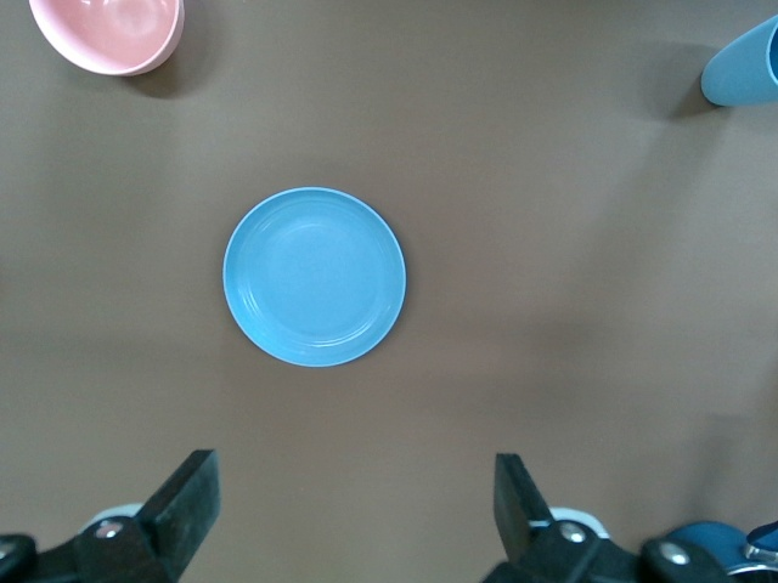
[request] Quick one: lateral offset from the jaws to the blue plate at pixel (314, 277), in cm?
[reply] Left by 7.4 cm.
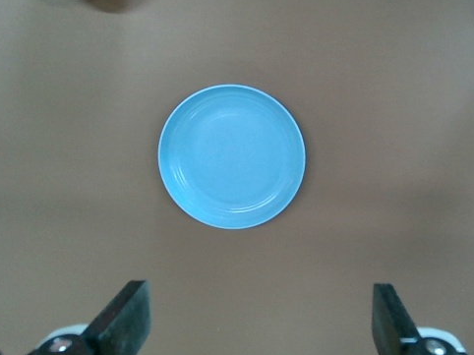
[request] Quick one: lateral offset from the jaws to the blue dish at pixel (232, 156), in cm?
[reply] Left by 6.6 cm.
